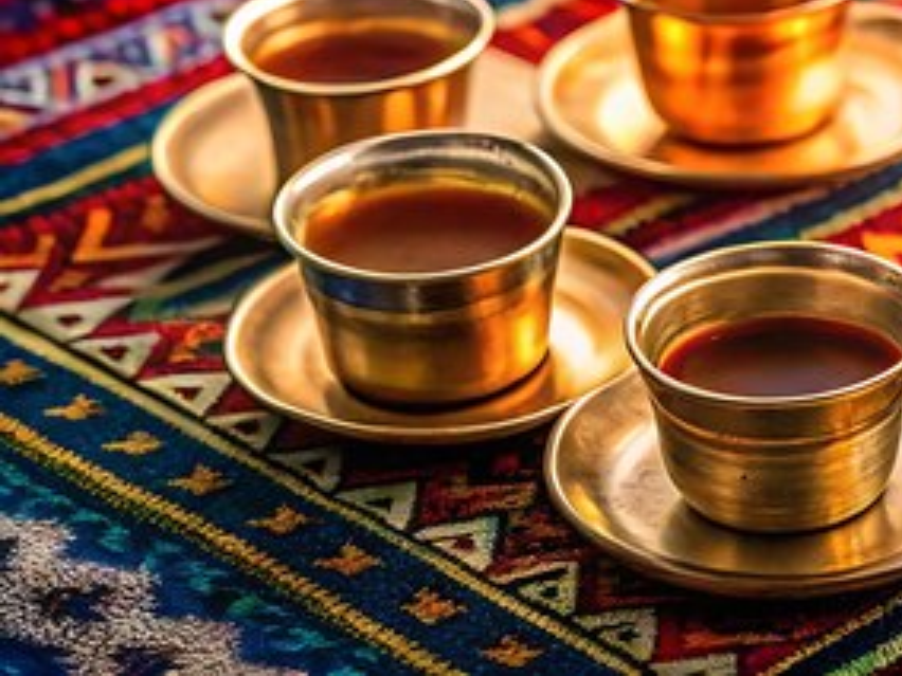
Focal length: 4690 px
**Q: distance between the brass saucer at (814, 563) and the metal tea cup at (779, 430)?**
roughly 3.7 centimeters

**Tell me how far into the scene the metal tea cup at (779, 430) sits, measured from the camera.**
106.2 centimeters or so.

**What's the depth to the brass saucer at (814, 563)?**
108.0 centimeters, roughly.

